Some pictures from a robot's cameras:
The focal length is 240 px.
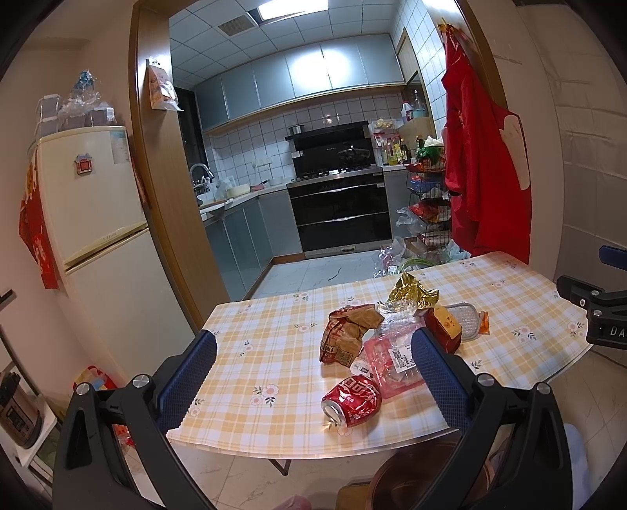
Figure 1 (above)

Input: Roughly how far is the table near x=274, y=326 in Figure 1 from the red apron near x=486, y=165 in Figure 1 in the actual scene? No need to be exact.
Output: 3 feet.
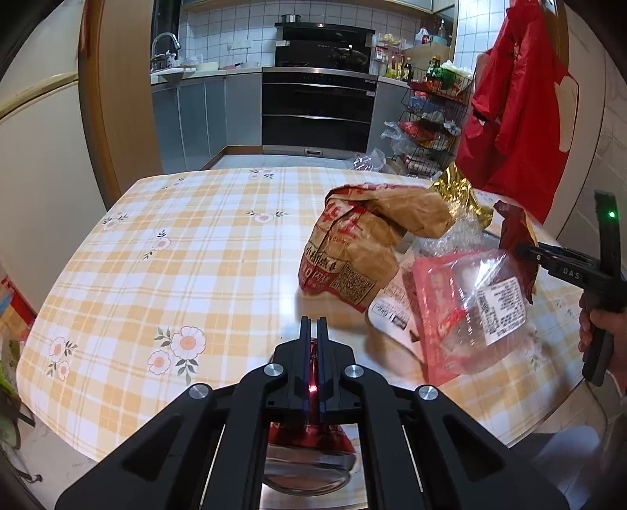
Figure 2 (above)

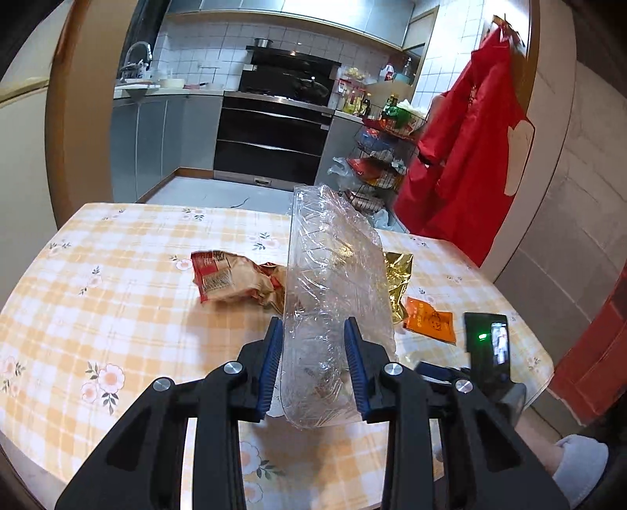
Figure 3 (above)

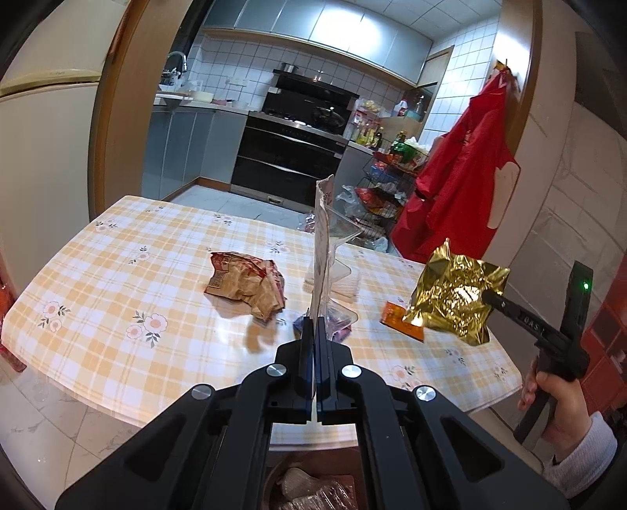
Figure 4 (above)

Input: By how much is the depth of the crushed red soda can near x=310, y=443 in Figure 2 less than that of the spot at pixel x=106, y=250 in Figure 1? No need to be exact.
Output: 2 feet.
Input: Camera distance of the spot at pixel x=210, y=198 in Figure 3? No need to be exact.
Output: 5 feet.
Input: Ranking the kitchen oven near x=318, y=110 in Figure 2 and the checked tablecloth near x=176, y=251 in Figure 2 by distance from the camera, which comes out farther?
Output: The kitchen oven.
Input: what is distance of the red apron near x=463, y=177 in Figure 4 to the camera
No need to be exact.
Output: 2 feet.
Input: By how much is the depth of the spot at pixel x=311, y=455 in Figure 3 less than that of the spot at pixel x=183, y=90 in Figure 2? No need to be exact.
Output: 3 feet.
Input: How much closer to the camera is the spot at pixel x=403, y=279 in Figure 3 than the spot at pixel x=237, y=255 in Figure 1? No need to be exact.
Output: 5 feet.
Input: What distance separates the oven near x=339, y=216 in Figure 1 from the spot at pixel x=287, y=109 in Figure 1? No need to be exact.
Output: 4 feet.
